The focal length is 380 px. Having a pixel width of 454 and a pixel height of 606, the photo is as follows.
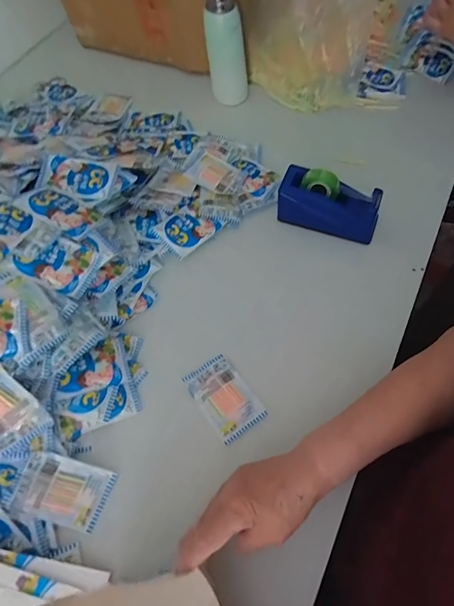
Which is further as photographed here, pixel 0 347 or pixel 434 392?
pixel 0 347

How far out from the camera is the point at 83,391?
0.477 m

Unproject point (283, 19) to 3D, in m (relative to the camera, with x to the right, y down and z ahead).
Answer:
(0.101, -0.476, 0.659)

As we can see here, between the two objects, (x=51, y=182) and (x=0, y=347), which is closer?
(x=0, y=347)

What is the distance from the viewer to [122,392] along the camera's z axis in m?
0.488

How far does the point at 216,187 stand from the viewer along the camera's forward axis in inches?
24.55

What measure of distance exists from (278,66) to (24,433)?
0.738m

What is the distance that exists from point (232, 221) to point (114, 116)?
34.8cm

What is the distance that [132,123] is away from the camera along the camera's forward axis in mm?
747

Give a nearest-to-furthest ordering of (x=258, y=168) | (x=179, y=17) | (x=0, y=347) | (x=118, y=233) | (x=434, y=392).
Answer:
(x=434, y=392) < (x=0, y=347) < (x=118, y=233) < (x=258, y=168) < (x=179, y=17)

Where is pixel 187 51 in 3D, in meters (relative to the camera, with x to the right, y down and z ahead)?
(-0.070, -0.476, 0.764)

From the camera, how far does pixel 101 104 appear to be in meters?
0.786

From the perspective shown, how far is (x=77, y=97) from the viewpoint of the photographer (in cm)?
78.3

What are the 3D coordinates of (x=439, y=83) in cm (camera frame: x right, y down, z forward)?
(42.1, -43.0, 72.2)

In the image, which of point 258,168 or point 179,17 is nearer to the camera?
point 258,168

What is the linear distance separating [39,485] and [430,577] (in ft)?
1.313

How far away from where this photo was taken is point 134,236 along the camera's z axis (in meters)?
0.576

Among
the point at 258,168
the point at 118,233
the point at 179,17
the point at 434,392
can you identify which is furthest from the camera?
the point at 179,17

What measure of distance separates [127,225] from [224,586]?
473 mm

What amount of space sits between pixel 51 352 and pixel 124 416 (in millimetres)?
114

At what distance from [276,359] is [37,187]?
1.727ft

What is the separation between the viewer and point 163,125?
2.384 ft

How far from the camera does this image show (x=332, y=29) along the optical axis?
60.8 cm
